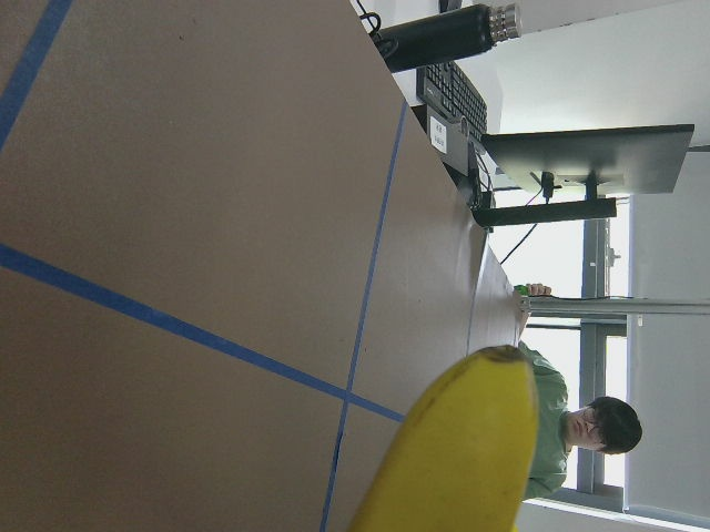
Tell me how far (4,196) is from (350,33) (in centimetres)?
40.9

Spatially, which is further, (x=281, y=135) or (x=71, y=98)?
(x=281, y=135)

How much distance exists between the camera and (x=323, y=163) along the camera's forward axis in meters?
0.510

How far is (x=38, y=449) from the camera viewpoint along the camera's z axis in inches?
10.56

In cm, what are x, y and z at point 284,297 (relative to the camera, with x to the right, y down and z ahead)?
(-6.2, 2.6, 45.4)

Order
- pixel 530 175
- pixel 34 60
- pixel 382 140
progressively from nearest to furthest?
pixel 34 60 < pixel 382 140 < pixel 530 175

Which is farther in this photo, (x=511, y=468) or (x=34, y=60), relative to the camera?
(x=34, y=60)

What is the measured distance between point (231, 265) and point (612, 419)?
176.3cm

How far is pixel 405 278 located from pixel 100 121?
449 mm

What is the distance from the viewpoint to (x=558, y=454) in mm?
1889

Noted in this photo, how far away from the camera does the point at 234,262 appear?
39.9 cm

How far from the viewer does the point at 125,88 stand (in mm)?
316

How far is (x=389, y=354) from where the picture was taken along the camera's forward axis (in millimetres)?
640

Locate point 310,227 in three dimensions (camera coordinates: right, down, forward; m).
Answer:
(-0.043, -0.038, 0.489)

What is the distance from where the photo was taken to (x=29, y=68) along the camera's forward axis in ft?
0.872

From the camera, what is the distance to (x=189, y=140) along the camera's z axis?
360 millimetres

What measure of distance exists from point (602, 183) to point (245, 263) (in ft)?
2.981

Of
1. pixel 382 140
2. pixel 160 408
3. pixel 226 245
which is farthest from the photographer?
pixel 382 140

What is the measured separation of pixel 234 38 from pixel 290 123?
8.6cm

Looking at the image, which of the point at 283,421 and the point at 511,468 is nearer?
the point at 511,468

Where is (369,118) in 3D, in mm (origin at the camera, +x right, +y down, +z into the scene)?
(17, -174, 595)

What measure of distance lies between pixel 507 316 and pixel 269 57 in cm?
89.0

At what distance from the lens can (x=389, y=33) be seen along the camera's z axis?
0.799m
